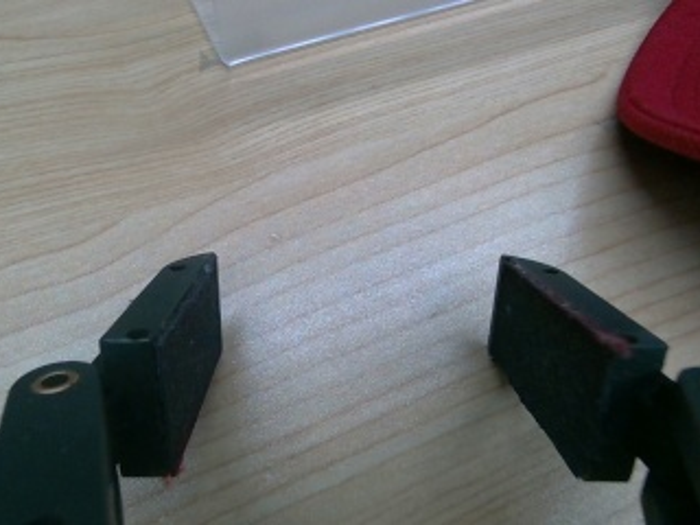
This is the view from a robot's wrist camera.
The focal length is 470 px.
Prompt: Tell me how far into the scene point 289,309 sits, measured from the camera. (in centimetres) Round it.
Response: Approx. 11 centimetres.

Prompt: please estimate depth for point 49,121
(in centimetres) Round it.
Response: Approx. 13 centimetres.

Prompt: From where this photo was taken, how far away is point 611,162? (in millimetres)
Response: Approx. 140 millimetres.

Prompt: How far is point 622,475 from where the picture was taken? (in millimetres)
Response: Approx. 68 millimetres.

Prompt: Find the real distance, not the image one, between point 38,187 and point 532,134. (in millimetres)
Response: Approx. 142 millimetres.

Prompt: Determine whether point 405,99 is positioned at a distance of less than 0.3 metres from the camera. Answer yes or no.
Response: Yes.

